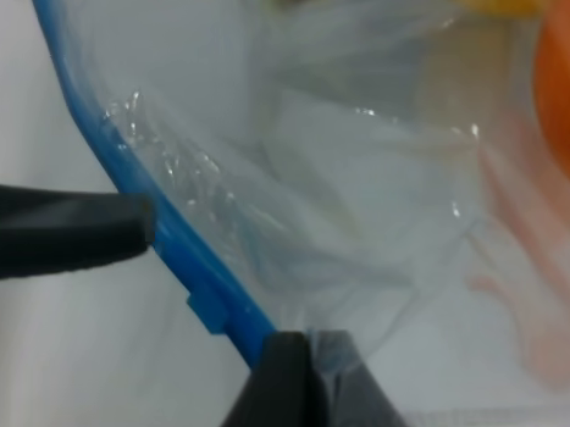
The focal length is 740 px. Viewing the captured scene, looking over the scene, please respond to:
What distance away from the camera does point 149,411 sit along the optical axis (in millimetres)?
390

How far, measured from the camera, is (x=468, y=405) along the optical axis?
0.250 metres

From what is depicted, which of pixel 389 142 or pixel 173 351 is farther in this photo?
pixel 173 351

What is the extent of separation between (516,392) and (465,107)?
0.101 m

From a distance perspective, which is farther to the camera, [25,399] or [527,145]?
[25,399]

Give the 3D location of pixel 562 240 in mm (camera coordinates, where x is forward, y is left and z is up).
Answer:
(234, -86, -9)

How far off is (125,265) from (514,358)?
0.837 feet

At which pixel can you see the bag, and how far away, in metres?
[380, 170], 0.292 metres

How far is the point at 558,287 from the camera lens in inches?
9.19

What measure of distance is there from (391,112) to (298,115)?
5.2 cm

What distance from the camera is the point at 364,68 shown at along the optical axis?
312 millimetres

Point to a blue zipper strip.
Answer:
[125,161]

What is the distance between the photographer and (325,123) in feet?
1.047

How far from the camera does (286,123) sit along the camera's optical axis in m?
0.337

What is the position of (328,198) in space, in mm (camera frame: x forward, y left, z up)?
(307, -18, 6)

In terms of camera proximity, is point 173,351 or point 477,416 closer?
point 477,416

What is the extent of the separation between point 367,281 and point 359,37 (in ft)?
0.350

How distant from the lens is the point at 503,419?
0.242 m

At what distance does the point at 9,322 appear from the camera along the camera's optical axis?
1.752 feet
